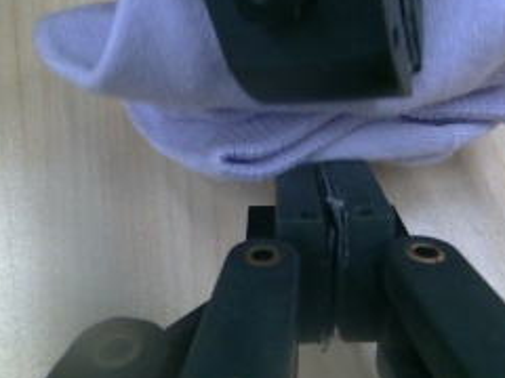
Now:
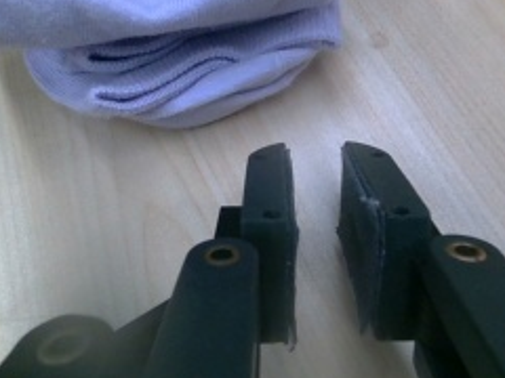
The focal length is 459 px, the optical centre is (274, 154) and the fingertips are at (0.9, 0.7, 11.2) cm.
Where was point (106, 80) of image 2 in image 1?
[223, 133]
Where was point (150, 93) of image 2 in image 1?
[276, 155]
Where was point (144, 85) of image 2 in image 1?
[268, 143]
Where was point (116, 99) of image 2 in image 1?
[239, 161]
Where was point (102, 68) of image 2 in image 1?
[222, 118]
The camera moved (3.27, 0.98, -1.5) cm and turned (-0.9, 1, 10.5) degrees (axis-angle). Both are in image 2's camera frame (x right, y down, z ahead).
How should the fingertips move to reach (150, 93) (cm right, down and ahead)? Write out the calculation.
Match in image 1: (276, 155)
Lens distortion: small
Corrected for the turn = (276, 155) rotated by (0.9, -1, -10.5) degrees = (268, 148)
Parallax in x = 268 - 150 = 118 px
Pixels from centre = 268 - 274 = -6 px
Depth = (focal length × move right - pixels from centre × move ahead) / parallax = (459 × 3.27 - (-6) × (-1.5)) / 118 = (1500.93 - 9) / 118 = 1491.93 / 118 = 12.6 cm
Right of the camera = (x - centre x) × depth / focal length = (150 - 274) × 12.6 / 459 = -3.4 cm
Down from the camera = (y - centre y) × depth / focal length = (93 - 154) × 12.6 / 459 = -1.7 cm
From the fingertips = (right, down, depth) - fingertips = (-3.4, -1.7, 12.6) - (0.9, 0.7, 11.2) = (-4.3, -2.4, 1.4) cm
Would closing now pinch that exact spot? no
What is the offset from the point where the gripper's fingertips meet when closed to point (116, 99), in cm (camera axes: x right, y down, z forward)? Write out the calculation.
Match in image 1: (239, 161)
Lens distortion: small
Corrected for the turn = (239, 161) rotated by (0.9, -1, -10.5) degrees = (232, 161)
Parallax in x = 232 - 116 = 116 px
Pixels from centre = 232 - 274 = -42 px
Depth = (focal length × move right - pixels from centre × move ahead) / parallax = (459 × 3.27 - (-42) × (-1.5)) / 116 = (1500.93 - 63) / 116 = 1437.93 / 116 = 12.4 cm
Right of the camera = (x - centre x) × depth / focal length = (116 - 274) × 12.4 / 459 = -4.3 cm
Down from the camera = (y - centre y) × depth / focal length = (99 - 154) × 12.4 / 459 = -1.5 cm
From the fingertips = (right, down, depth) - fingertips = (-4.3, -1.5, 12.4) - (0.9, 0.7, 11.2) = (-5.2, -2.2, 1.2) cm
Would closing now pinch that exact spot? no
